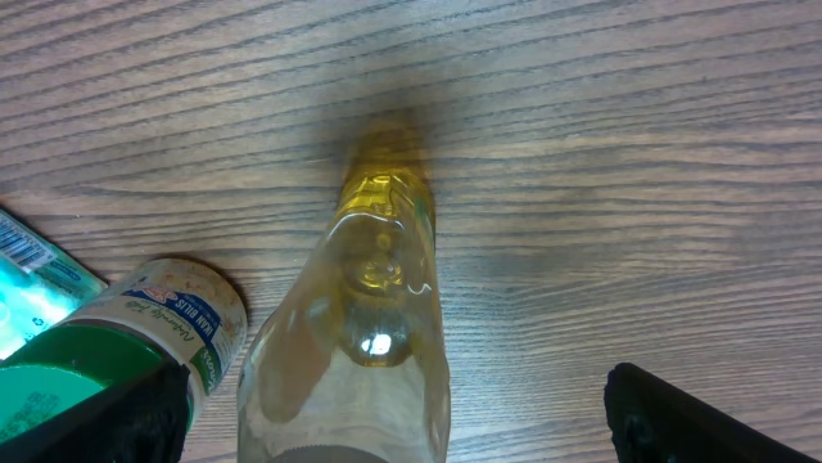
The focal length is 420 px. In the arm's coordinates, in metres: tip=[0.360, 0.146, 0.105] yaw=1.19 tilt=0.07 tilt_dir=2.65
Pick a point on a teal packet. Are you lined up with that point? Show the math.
Teal packet: pixel (46, 283)
Where the gripper would land: (406, 220)
Gap right in the image ≈ -0.168 m
Gap up in the image ≈ -0.025 m
Image right, in the arm's axes = (cos(yaw), sin(yaw)) = (cos(1.19), sin(1.19)) = (0.372, 0.928)
Image up, in the arm's axes = (-sin(yaw), cos(yaw)) = (-0.928, 0.372)
Move = gap right × image right + gap up × image up = -0.168 × (0.372, 0.928) + (-0.025) × (-0.928, 0.372) = (-0.039, -0.165) m
Goal = tip + move = (0.360, 0.146) + (-0.039, -0.165) = (0.321, -0.019) m
Distance to move = √((-0.039)² + (-0.165)²) = 0.170 m
Lined up (within 0.02 m)? 0.170 ≥ 0.02, so no
